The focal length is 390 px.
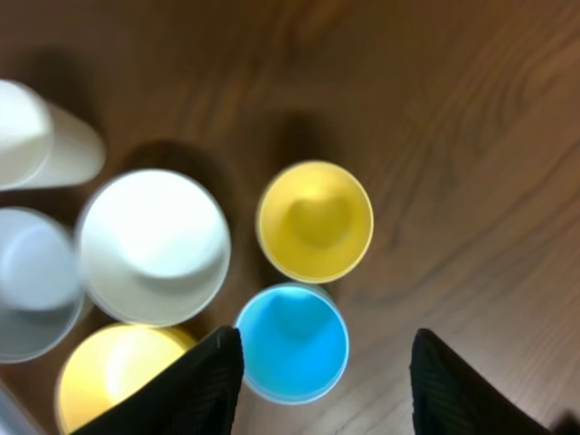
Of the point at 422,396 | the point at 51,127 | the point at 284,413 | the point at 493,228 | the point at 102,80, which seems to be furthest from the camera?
the point at 102,80

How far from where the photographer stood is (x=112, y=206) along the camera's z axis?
328mm

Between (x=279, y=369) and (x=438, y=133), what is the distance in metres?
0.230

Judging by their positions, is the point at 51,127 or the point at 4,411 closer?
the point at 51,127

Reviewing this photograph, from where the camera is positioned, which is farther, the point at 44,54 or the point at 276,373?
the point at 44,54

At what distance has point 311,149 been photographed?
0.338 meters

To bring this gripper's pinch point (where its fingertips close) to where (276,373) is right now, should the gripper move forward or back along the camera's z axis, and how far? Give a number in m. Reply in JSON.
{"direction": "forward", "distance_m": 0.192}

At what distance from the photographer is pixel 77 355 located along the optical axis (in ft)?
1.041

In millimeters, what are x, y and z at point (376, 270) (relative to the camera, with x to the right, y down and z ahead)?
(74, 45, 330)

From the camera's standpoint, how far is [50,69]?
1.217 ft

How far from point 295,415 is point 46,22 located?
41.7 centimetres

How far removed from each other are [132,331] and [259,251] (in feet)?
0.402

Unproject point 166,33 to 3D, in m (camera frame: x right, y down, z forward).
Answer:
(-0.109, -0.164, 0.356)

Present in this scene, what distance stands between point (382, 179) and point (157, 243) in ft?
0.673

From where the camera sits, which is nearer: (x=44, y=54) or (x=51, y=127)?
(x=51, y=127)

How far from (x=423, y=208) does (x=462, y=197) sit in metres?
0.034

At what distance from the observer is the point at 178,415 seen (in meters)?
0.061

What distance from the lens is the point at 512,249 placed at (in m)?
0.316

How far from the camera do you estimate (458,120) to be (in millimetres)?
322

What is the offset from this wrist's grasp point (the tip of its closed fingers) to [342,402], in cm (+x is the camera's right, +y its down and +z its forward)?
(3.8, 12.5, 24.0)

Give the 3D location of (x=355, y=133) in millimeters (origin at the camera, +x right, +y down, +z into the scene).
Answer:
(57, -72, 333)

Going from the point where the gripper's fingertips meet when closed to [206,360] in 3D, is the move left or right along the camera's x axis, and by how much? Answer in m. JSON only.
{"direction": "left", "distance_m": 0.023}

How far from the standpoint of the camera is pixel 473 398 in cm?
5.9

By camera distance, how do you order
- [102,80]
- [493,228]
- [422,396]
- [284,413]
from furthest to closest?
1. [102,80]
2. [284,413]
3. [493,228]
4. [422,396]

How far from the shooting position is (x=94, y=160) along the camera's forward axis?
349 mm

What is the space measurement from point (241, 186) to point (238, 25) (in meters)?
0.142

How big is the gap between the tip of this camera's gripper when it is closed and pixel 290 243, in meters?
0.225
